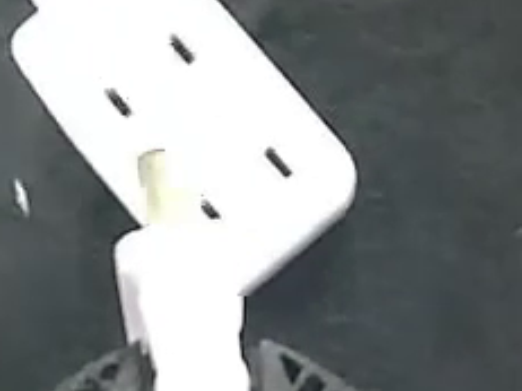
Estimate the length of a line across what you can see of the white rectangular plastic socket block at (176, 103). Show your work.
True size ≈ 3.0 cm
Edges: (97, 171), (251, 39)
Apparent size = √((251 - 97)² + (171 - 39)²) = 203 px
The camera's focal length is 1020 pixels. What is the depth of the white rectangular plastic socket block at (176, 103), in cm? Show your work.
Depth = focal length · true size / apparent size = 1020 · 3.0 / 203 = 15.1 cm
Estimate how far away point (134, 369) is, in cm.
12.2
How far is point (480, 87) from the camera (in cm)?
16.8
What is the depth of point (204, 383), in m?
0.12
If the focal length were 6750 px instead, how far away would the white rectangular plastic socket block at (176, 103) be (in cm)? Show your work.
Depth = focal length · true size / apparent size = 6750 · 3.0 / 203 = 99.8 cm
